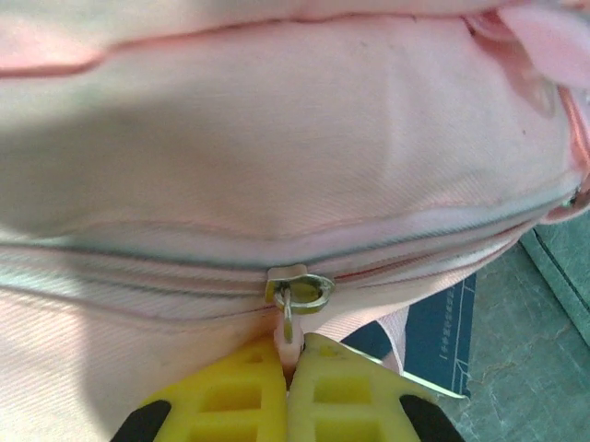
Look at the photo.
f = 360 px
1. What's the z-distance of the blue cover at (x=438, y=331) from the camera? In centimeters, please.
21.9 cm.
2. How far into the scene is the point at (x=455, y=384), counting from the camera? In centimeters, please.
20.9 cm.
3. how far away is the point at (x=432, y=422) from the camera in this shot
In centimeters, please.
5.5 cm.
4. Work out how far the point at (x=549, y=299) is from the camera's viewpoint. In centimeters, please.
26.6 cm.
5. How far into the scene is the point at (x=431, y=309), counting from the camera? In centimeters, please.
22.4 cm.
